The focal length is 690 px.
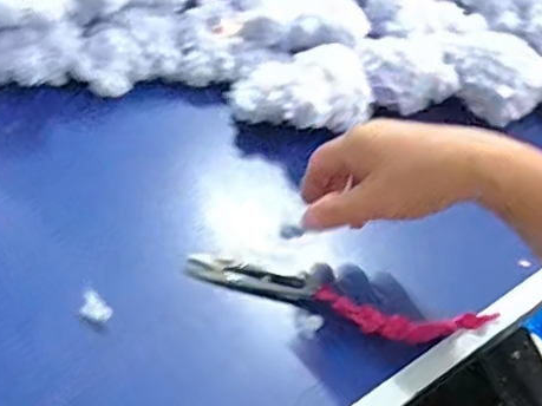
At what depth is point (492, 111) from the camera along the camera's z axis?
68.1 centimetres

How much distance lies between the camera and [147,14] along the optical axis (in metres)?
0.706

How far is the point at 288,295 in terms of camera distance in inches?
19.96

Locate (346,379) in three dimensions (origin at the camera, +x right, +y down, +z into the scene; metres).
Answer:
(0.051, 0.119, 0.469)

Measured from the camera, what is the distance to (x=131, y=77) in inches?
27.79

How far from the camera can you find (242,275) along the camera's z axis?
52.0 cm

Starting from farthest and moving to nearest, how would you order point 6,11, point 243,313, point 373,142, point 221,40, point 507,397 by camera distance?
point 221,40 > point 6,11 > point 507,397 > point 243,313 > point 373,142

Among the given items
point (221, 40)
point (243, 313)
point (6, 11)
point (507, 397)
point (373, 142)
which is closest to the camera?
point (373, 142)

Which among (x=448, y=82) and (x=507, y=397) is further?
(x=448, y=82)

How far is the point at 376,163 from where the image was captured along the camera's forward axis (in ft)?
1.493

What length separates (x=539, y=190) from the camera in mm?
409

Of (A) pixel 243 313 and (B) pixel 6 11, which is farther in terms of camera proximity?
(B) pixel 6 11

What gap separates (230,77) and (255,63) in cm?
2.9

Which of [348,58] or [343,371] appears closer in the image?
[343,371]

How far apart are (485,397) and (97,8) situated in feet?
1.677

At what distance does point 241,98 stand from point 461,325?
11.38 inches

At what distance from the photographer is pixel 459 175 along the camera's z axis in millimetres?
428

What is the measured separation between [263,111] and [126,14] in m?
0.188

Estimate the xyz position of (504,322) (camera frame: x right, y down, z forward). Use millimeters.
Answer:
(168, 86, 504)

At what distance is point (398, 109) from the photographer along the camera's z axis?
681 mm

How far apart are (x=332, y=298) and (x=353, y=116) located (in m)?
0.193

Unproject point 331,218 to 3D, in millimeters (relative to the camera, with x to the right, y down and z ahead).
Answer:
(41, 11, 477)

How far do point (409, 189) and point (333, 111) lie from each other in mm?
187
